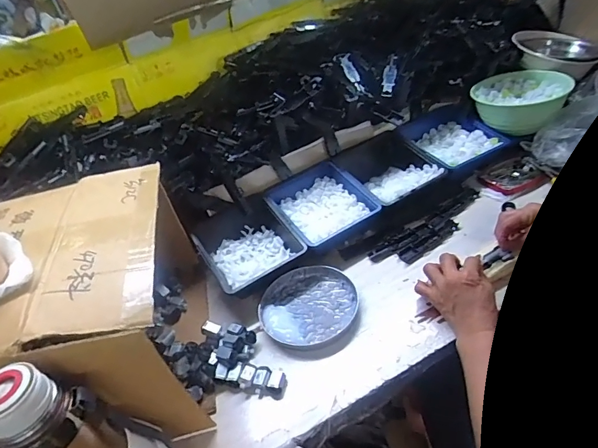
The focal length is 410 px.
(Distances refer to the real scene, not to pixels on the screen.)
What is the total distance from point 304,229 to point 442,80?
1.268 feet

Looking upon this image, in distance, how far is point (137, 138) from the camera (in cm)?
76.2

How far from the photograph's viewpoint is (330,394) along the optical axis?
0.506 meters

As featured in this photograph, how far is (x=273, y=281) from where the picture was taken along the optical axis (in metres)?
0.662

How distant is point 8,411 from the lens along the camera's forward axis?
1.051 ft

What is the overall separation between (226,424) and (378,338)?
0.221m

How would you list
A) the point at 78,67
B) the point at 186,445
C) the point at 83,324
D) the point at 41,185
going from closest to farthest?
the point at 83,324 → the point at 186,445 → the point at 41,185 → the point at 78,67

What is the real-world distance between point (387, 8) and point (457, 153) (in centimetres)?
33.1

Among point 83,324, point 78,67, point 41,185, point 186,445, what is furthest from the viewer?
point 78,67

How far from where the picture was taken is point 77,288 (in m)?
0.418

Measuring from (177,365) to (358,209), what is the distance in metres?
0.371

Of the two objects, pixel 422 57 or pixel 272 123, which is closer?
pixel 272 123

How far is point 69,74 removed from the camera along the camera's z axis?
74.8 centimetres

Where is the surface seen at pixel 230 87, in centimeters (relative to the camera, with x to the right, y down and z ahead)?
(-14.0, -27.9, 83.7)

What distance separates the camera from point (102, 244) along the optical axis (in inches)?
18.48

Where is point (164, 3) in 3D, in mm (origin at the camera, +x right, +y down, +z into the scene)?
(-242, -396, 739)

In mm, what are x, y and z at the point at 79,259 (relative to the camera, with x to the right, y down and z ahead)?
(-239, 39, 448)

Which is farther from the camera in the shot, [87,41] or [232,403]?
[87,41]

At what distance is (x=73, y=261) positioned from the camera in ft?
1.460

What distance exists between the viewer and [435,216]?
70.2 centimetres

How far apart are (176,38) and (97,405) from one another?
68.6 cm

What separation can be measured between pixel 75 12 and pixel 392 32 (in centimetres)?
57.8

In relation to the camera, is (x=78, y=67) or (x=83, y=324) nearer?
(x=83, y=324)
